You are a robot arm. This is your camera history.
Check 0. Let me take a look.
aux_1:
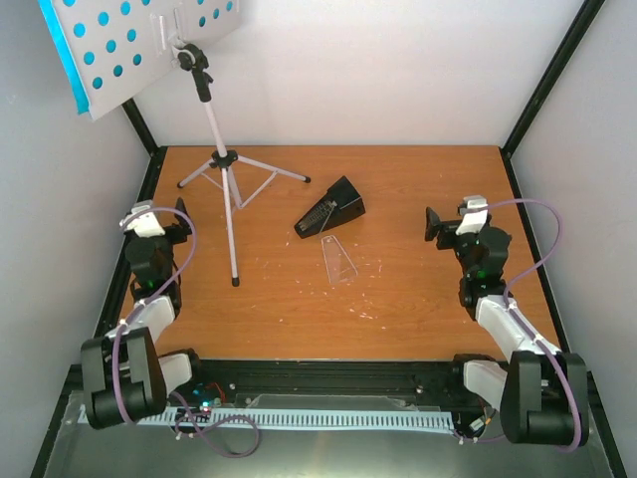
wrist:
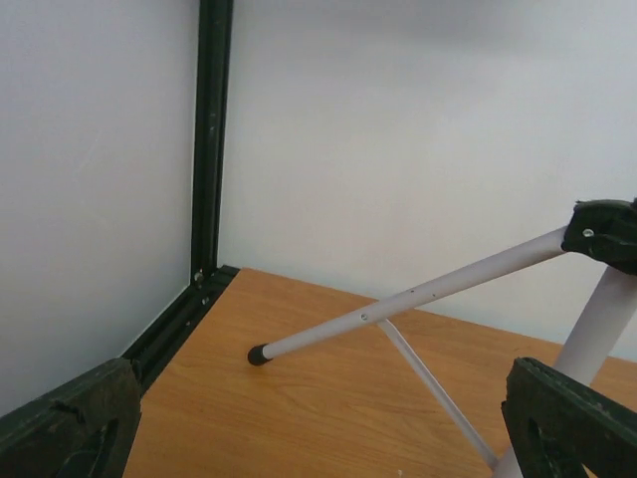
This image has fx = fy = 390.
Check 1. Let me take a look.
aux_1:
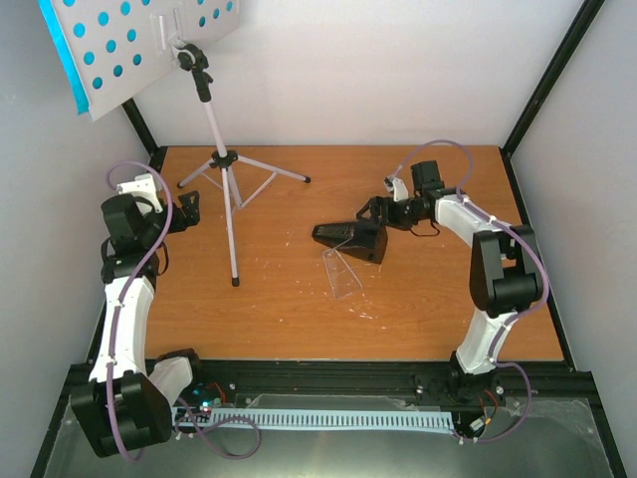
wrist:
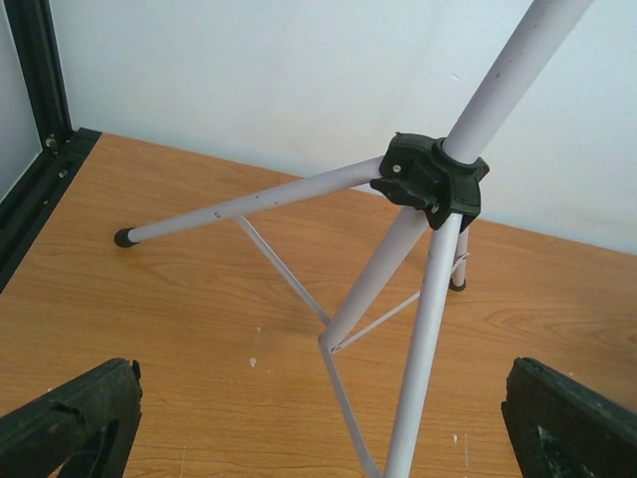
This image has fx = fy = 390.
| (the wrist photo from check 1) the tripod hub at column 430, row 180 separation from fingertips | 13.1 cm |
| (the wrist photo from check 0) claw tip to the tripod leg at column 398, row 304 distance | 18.3 cm |
